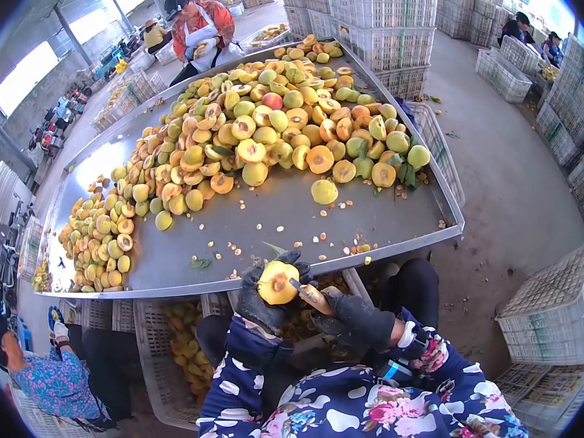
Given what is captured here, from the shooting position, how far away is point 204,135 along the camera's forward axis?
588mm

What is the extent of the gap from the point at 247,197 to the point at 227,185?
65 mm

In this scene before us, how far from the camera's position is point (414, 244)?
405mm

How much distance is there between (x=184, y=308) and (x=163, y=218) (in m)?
0.416

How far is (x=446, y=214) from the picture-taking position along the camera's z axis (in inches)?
17.50

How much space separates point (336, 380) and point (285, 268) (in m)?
0.249

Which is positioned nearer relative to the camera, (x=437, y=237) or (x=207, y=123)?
(x=437, y=237)

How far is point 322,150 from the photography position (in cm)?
55.0

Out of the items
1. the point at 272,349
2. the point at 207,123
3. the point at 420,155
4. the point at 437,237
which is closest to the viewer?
the point at 272,349

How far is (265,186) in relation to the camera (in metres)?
0.609

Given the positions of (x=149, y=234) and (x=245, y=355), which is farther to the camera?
(x=149, y=234)

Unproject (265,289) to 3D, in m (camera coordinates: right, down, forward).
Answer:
(-0.040, 0.106, 0.326)

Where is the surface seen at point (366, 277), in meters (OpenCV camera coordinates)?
(0.306, 0.243, 0.875)

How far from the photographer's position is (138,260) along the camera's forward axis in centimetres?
59.8

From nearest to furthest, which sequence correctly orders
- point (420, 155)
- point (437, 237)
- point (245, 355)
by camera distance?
point (245, 355) → point (437, 237) → point (420, 155)

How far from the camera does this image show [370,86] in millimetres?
701

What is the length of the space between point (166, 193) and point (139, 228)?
0.201m

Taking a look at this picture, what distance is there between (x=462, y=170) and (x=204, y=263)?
4.094 ft

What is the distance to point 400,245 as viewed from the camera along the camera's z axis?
0.411 meters

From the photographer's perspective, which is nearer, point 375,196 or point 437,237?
point 437,237

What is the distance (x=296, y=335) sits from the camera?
69.4 centimetres

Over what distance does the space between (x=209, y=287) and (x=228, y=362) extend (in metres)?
0.196

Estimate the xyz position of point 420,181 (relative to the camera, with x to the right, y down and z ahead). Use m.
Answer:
(0.332, -0.097, 0.506)
